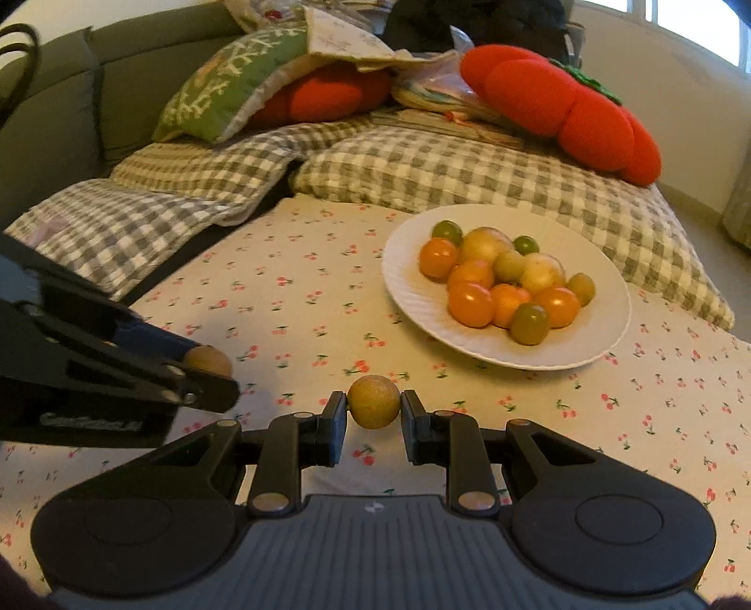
**In this wrist photo, which way must the white paper plate at (x=601, y=324) be shifted sideways to sit at the horizontal centre?**
left

**Quick one: in the image, is the cherry-print cloth at (x=290, y=295) right of the white paper plate at (x=601, y=324) or left of it?**
left

**Looking at the picture, would you say the white paper plate at (x=601, y=324) is left or right of the green patterned pillow at (x=233, y=85)?**
right

**Moving the similar round fruit at (x=470, y=301) horizontally to reach the cherry-print cloth at (x=290, y=295): right or left?**
left

**Seen from the camera, does the green patterned pillow at (x=233, y=85) appear closer or farther than the similar round fruit at (x=470, y=301)?**
farther

**Moving the white paper plate at (x=601, y=324) so it sits at the green patterned pillow at (x=233, y=85): farther from the camera, or closer to the camera?**
farther

**Considering only the image's vertical axis, to reach the white paper plate at (x=601, y=324), which way does the green patterned pillow at (x=233, y=85) need to move?**
down

